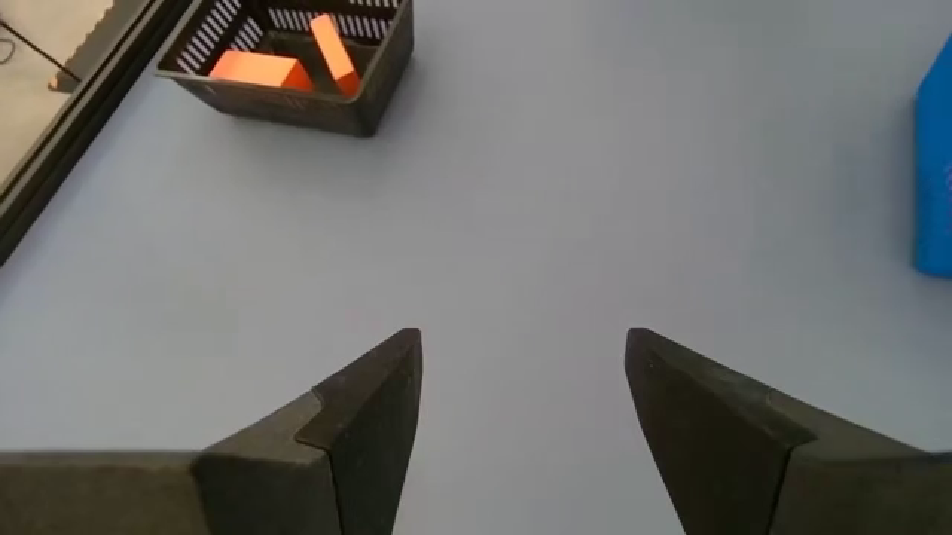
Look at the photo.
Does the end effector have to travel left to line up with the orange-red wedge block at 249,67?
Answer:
Yes.
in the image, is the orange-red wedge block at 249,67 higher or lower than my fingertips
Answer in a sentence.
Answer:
In the image, the orange-red wedge block at 249,67 appears higher than the fingertips.
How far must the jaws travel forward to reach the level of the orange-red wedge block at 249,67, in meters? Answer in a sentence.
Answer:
Only counting the approach direction, the orange-red wedge block at 249,67 is forward of the fingertip plane by 0.267 m.
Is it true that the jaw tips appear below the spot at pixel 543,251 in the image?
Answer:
Yes.
